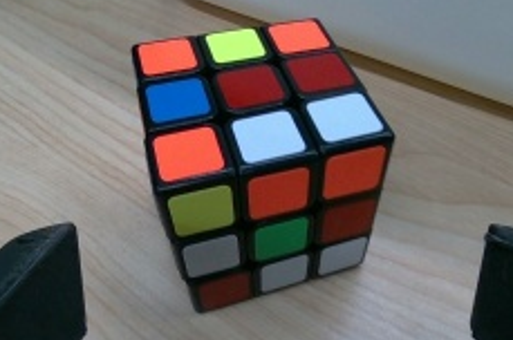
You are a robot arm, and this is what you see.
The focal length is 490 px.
Question: Before I do anything, I need to know how wide the scrambled colour cube at <263, 159> is. Give it in centimeters.
Answer: About 5.5 centimeters.

Question: The white bin at <482, 32> and the scrambled colour cube at <263, 159>: which of them is farther from the lens?
Answer: The white bin.

Question: Distance between the scrambled colour cube at <263, 159> and the white bin at <482, 32> please
Give it in centimeters.
Answer: About 11.8 centimeters.

